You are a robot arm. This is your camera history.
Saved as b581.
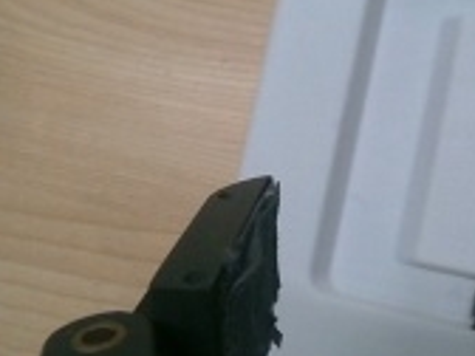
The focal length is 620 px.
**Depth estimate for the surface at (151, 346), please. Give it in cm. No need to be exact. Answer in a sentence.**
The surface at (151, 346) appears at a camera distance of 7 cm.

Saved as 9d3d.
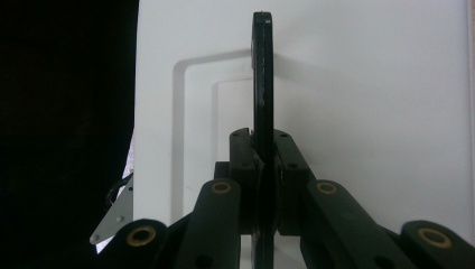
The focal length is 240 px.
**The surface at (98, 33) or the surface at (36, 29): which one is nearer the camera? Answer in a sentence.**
In the depth comparison of the surface at (98, 33) and the surface at (36, 29), the closer one is the surface at (36, 29).

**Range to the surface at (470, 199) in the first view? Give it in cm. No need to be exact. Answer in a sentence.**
The distance between the lens and the surface at (470, 199) in the first view is 18 cm.

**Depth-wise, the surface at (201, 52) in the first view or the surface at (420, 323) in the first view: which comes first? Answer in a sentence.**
Depth-wise, of the surface at (201, 52) in the first view and the surface at (420, 323) in the first view, the nearer is the surface at (420, 323) in the first view.

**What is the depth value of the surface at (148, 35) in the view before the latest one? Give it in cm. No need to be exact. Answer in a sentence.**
The picture puts the surface at (148, 35) in the view before the latest one at a depth of 27 cm.

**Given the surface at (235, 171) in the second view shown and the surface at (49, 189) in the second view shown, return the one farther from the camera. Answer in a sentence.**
Of the surface at (235, 171) in the second view shown and the surface at (49, 189) in the second view shown, the one sitting further away is the surface at (49, 189) in the second view shown.

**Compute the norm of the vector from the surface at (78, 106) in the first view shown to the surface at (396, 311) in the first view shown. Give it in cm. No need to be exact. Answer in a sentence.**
The distance from the surface at (78, 106) in the first view shown to the surface at (396, 311) in the first view shown is 17 cm.

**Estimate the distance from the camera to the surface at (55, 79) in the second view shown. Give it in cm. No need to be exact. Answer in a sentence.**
Judging by eye, the surface at (55, 79) in the second view shown is 87 cm from the camera.

